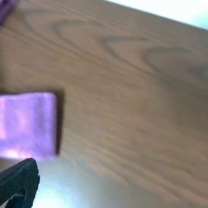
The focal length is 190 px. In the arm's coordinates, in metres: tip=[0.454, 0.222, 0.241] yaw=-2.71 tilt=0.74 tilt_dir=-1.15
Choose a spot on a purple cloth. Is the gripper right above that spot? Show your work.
Purple cloth: pixel (7, 130)
Spot straight below the gripper: (124, 165)
Error right in the picture ~ -0.193 m
Error up in the picture ~ 0.052 m
Picture right, in the arm's axes = (cos(yaw), sin(yaw)) = (cos(-2.71), sin(-2.71)) = (-0.908, -0.418)
Picture up, in the arm's axes = (-sin(yaw), cos(yaw)) = (0.418, -0.908)
Move = error right * picture right + error up * picture up = -0.193 * (-0.908, -0.418) + 0.052 * (0.418, -0.908) = (0.197, 0.033) m
Target = tip + move = (0.454, 0.222) + (0.197, 0.033) = (0.651, 0.255) m
Distance to move = sqrt(0.197**2 + 0.033**2) = 0.200 m
Lined up (within 0.02 m)? 0.200 >= 0.02, so no
